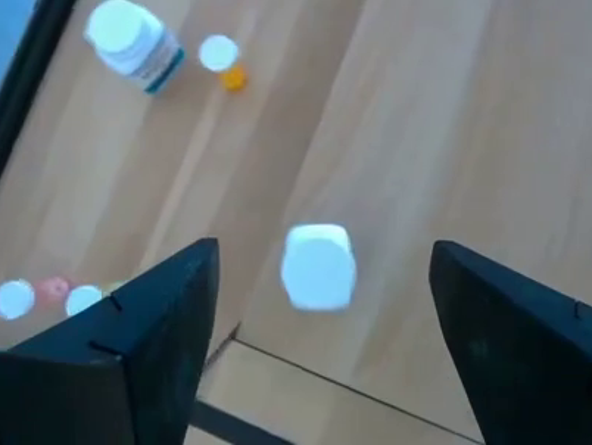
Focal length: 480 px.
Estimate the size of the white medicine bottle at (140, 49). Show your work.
Physical size: about 8.2 cm
Endpoints: (97, 6), (169, 78)
Size in pixels = sqrt((169 - 97)^2 + (78 - 6)^2) = 102 px
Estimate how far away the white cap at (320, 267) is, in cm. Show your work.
Physical size: about 4.0 cm
Endpoints: (282, 267), (355, 267)
Size in pixels = 355 - 282 = 73 px
Distance = focal length * physical size / size in pixels = 480 * 4.0 / 73 = 26.3 cm
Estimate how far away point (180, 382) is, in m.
0.081
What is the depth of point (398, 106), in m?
0.347
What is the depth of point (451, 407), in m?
0.323
